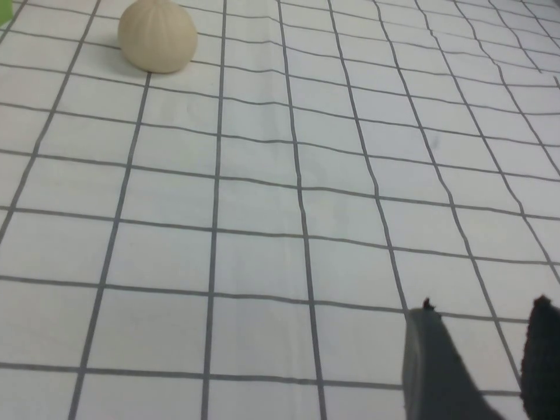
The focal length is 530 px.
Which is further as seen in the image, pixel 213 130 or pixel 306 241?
pixel 213 130

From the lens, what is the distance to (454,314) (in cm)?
26.4

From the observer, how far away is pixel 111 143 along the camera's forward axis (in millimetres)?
302

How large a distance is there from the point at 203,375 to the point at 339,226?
116 mm

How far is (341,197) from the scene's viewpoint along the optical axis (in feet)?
1.014

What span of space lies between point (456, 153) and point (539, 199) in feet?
0.197

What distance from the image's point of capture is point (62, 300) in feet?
0.742

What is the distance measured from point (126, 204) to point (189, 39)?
0.138 meters

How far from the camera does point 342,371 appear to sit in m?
0.229

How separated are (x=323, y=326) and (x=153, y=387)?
8.0cm

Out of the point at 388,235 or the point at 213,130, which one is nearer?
the point at 388,235

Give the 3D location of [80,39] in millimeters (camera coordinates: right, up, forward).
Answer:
(-138, 118, 369)

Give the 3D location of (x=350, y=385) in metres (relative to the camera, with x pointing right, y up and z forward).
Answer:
(0.030, -0.075, 0.225)

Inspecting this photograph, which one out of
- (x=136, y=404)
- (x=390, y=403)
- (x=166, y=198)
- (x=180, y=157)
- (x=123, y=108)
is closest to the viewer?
(x=136, y=404)

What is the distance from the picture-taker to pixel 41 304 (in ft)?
0.733

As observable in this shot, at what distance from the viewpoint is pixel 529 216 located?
331 millimetres

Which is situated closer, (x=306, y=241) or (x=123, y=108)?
(x=306, y=241)

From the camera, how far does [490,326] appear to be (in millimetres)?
263

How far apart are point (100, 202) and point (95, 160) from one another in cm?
3.2

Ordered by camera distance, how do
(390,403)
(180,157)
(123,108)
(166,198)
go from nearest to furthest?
(390,403)
(166,198)
(180,157)
(123,108)

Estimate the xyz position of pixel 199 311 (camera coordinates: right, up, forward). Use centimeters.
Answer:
(-3.6, -4.5, 23.6)

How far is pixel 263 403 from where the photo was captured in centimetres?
21.2

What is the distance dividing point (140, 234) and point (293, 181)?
0.095 meters
